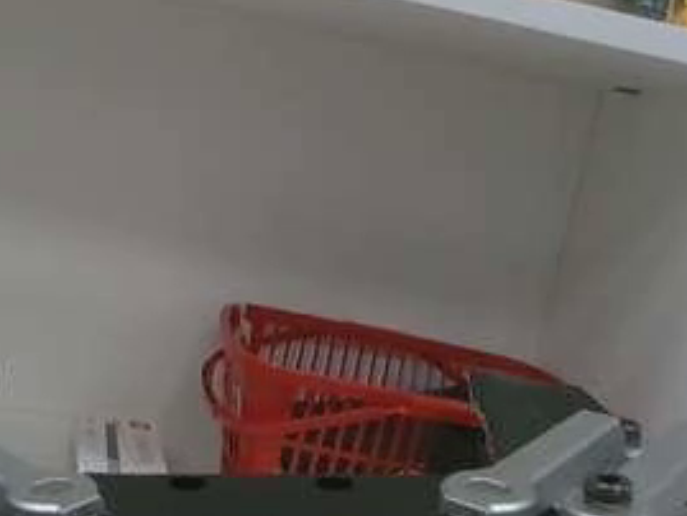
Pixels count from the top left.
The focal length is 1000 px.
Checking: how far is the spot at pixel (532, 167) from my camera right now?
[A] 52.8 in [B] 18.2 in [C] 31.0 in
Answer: C
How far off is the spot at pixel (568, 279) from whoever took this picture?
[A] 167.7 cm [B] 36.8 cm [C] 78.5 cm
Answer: C
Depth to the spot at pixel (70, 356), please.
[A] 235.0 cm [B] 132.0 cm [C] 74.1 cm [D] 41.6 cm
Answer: C
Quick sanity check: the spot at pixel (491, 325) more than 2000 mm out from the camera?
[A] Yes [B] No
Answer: B
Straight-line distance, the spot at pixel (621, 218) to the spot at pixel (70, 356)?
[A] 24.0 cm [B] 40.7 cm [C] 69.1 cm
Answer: B
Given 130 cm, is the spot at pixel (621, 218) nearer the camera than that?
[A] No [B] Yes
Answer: B
